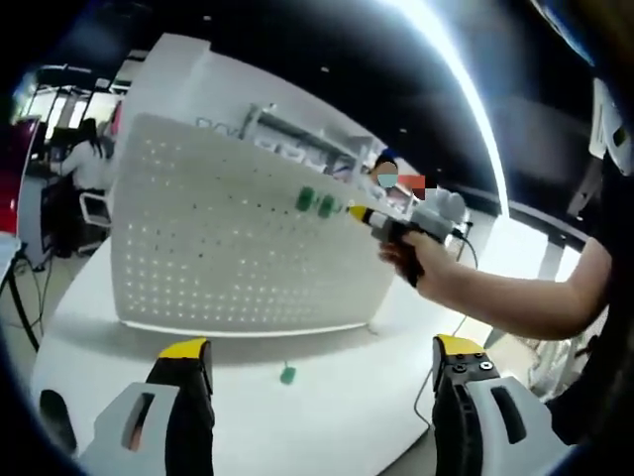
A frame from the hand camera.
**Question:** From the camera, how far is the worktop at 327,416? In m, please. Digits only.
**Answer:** 0.275

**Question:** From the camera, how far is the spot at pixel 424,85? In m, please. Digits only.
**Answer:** 1.764

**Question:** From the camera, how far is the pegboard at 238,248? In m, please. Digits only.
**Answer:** 0.340

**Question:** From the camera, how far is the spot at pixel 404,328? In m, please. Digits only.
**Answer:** 0.713

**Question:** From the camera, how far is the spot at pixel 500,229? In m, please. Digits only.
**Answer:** 3.881

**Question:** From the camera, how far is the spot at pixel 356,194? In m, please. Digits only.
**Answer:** 0.433

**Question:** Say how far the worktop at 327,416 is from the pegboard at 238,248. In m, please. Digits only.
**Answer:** 0.337

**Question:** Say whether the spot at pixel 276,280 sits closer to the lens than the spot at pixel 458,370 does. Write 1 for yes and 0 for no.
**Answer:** 0

